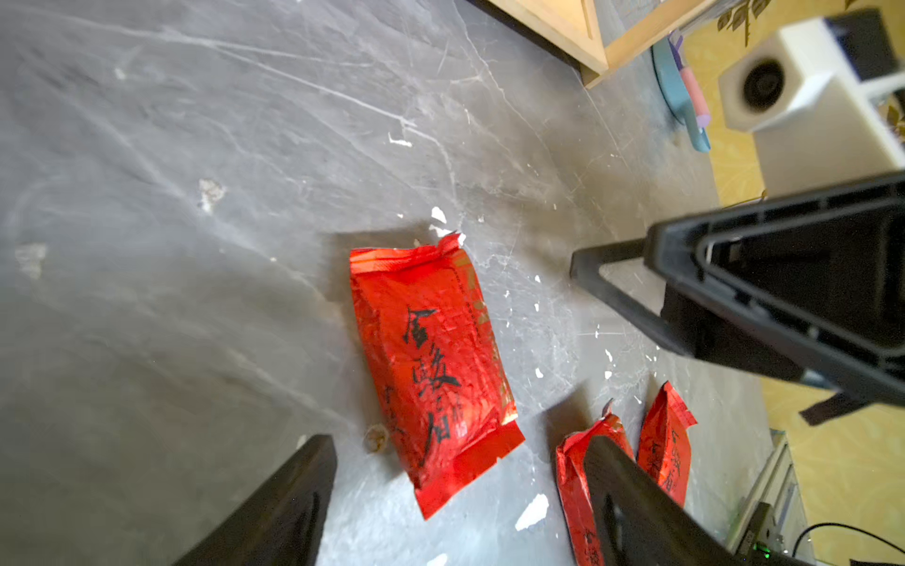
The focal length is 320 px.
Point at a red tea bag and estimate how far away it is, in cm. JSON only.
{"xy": [444, 394], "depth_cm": 12.2}
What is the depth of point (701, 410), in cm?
34.0
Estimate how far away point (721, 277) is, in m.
0.097
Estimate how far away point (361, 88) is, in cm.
15.4
